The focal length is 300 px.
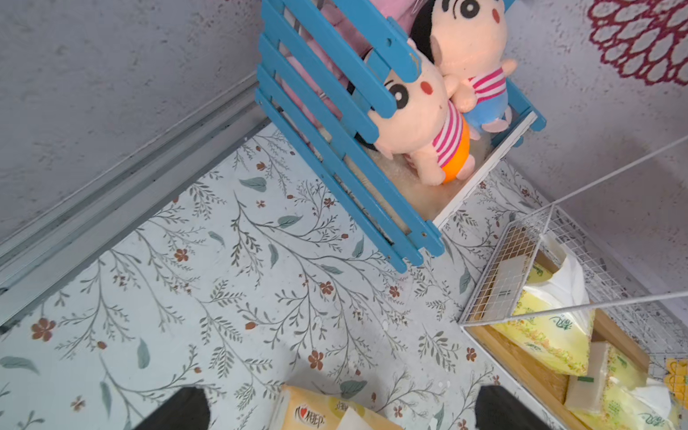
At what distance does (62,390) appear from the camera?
0.819 feet

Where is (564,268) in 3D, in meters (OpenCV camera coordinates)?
(0.250, 0.058, 0.333)

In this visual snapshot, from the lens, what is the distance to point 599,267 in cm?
50.4

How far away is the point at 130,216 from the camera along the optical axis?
0.326 m

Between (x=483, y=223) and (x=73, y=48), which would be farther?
(x=483, y=223)

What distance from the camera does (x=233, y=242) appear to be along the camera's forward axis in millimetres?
338

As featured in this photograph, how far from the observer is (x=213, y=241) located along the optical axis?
0.333 m

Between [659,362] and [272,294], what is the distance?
0.628m

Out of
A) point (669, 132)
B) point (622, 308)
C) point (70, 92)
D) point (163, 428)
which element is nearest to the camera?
point (163, 428)

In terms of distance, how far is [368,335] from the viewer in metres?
0.343

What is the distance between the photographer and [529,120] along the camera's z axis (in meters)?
0.433

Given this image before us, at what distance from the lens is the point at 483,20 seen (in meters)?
0.340

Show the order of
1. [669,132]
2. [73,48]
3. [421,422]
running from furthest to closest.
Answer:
1. [669,132]
2. [421,422]
3. [73,48]

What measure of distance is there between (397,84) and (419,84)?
23 millimetres

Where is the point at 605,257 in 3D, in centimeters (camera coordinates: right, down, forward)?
(46.6, 7.2, 52.1)

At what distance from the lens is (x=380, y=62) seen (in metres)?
0.252

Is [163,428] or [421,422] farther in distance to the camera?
[421,422]

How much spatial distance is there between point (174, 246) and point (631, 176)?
664 millimetres

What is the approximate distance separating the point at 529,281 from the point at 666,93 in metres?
0.305

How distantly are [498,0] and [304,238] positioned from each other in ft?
1.133

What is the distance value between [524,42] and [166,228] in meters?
0.549

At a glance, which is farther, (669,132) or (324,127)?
(669,132)

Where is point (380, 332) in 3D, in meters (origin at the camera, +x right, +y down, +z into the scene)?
(0.043, 0.132, 0.349)
